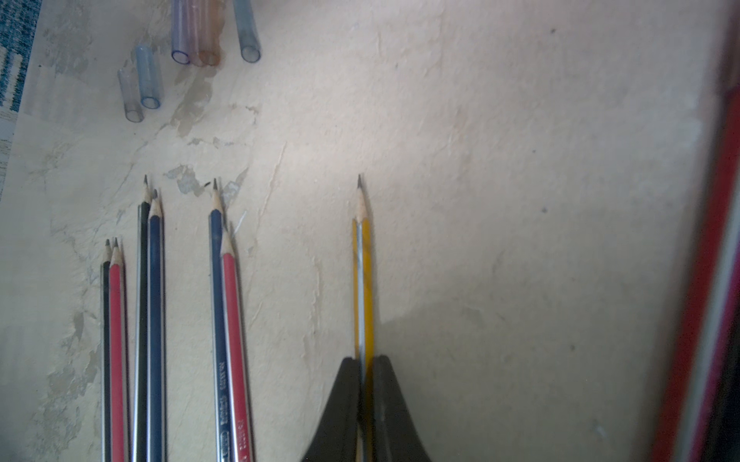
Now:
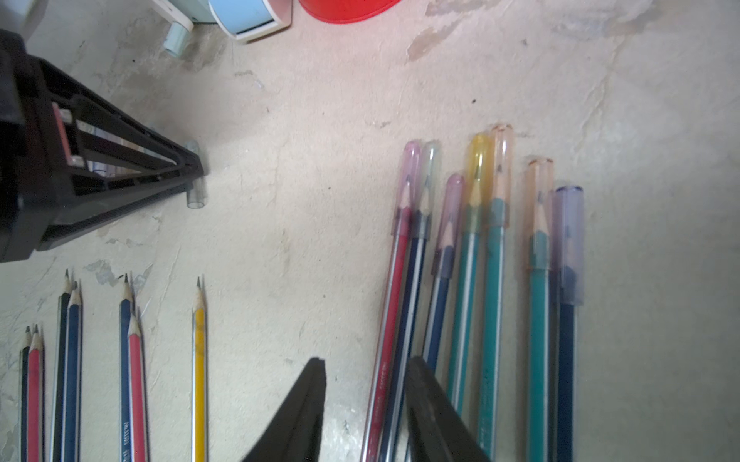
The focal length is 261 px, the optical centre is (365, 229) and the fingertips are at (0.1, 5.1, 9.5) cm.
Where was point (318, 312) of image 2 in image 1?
[533, 236]
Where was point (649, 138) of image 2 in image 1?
out of view
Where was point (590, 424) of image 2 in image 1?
out of view
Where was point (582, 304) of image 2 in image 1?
out of view
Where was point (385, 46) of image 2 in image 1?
out of view
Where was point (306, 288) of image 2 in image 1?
[505, 197]
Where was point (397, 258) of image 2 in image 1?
out of view
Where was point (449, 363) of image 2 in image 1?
out of view
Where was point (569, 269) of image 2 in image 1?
out of view
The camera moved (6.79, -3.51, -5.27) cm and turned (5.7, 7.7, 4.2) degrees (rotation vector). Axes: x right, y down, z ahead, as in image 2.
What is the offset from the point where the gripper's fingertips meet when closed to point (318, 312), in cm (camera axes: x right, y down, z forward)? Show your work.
Match in image 1: (533, 236)
Lens distortion: small
With the camera's turn undone = (533, 236) rotated by (-5.7, -7.7, -4.2) degrees = (489, 250)
Disparity in x = 489 - 318 = 171 px
Pixels from centre = 489 - 365 = 124 px
Depth = (focal length * move right - pixels from centre * move ahead) / disparity = (261 * 6.79 - 124 * (-5.27)) / 171 = (1772.19 - (-653.48)) / 171 = 2425.67 / 171 = 14.2 cm
Right of the camera: about -2.5 cm
Down from the camera: about 4.2 cm
Offset = (right, down, depth) - fingertips = (-2.5, 4.2, 14.2) - (0.1, 5.1, 9.5) = (-2.6, -0.9, 4.7) cm
Between the fingers? no
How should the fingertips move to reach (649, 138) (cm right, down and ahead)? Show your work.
Match in image 1: out of view, so can't triangulate
Depth by eye: about 11.5 cm
Right of the camera: about 12.6 cm
Down from the camera: about -3.7 cm
Offset = (right, down, depth) - fingertips = (12.6, -3.7, 11.5) - (0.1, 5.1, 9.5) = (12.5, -8.8, 2.0) cm
Between the fingers? no
